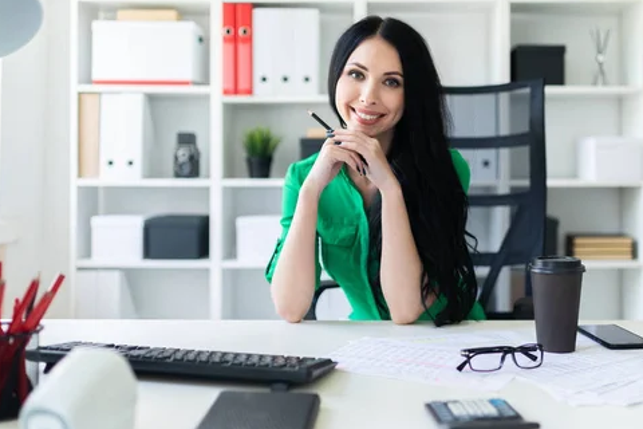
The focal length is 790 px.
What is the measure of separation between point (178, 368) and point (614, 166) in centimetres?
252

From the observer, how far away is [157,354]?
1.04m

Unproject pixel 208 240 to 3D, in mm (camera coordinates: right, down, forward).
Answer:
(-466, 108, 3270)

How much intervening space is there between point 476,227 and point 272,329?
89cm

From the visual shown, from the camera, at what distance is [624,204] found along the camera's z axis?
3.35 metres

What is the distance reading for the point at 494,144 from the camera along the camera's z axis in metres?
2.20

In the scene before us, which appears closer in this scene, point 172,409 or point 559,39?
point 172,409

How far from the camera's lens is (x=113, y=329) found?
1361mm

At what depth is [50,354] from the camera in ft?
3.37

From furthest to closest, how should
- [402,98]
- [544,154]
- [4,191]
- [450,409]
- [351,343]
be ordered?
[4,191]
[544,154]
[402,98]
[351,343]
[450,409]

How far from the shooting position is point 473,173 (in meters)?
2.37

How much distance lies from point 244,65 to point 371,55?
1514 mm

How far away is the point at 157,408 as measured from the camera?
884 millimetres

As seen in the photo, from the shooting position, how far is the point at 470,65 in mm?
3399

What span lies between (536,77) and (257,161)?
1.16 metres

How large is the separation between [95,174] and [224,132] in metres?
0.54

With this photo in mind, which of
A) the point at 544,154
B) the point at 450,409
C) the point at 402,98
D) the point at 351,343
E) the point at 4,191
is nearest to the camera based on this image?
the point at 450,409

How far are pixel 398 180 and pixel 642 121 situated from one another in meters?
1.80

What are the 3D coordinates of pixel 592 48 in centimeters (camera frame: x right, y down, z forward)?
(116, -71, 339)

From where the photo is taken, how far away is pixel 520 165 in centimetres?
220

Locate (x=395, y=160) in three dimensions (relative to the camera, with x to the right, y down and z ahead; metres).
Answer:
(0.16, -0.12, 1.75)

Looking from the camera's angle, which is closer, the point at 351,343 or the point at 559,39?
the point at 351,343
